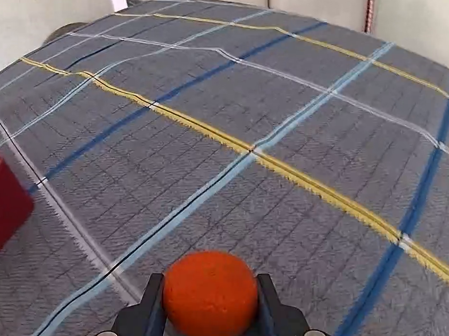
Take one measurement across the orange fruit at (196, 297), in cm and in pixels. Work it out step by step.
Real span ≈ 3.4 cm
Endpoints: (163, 297), (257, 297)
Span in the image = 257 - 163 = 94 px
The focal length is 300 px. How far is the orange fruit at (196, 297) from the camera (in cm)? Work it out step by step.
Depth = focal length * real span / span in the image = 300 * 3.4 / 94 = 10.9 cm
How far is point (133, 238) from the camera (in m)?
0.15
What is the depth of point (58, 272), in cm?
14.4
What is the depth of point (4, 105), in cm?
29.9
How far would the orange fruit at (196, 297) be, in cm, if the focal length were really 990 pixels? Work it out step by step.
Depth = focal length * real span / span in the image = 990 * 3.4 / 94 = 35.8 cm
